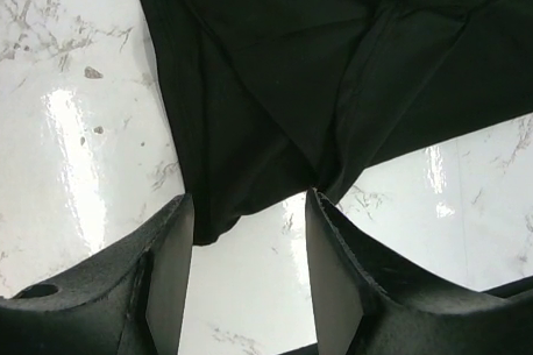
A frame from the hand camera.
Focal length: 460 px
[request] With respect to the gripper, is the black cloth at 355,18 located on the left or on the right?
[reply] Easy: right.
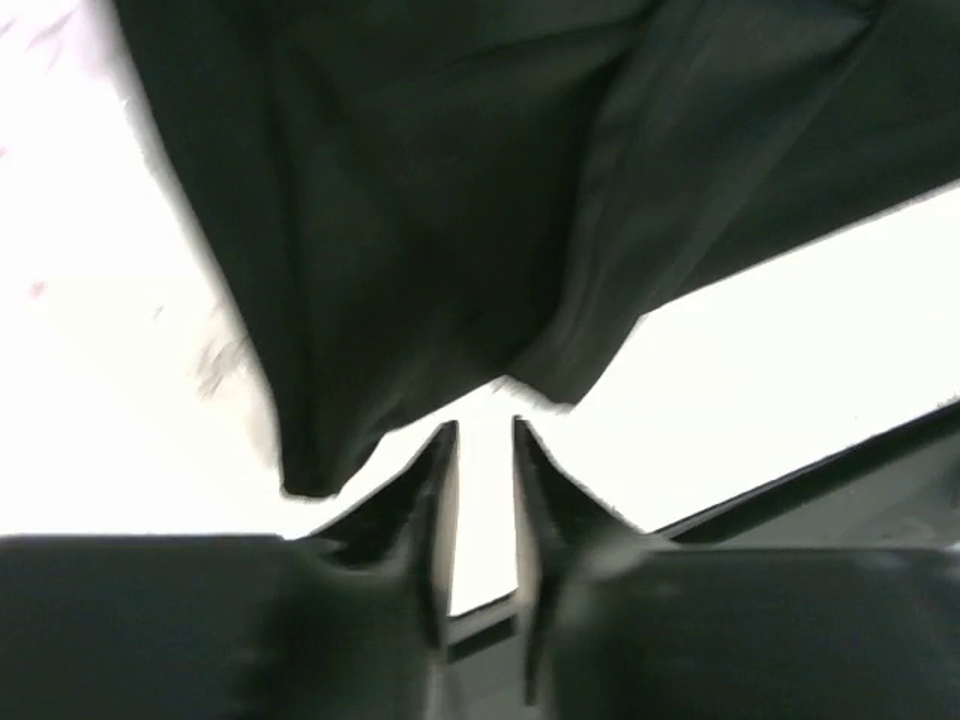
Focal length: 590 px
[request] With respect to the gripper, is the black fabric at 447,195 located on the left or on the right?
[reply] Easy: left.
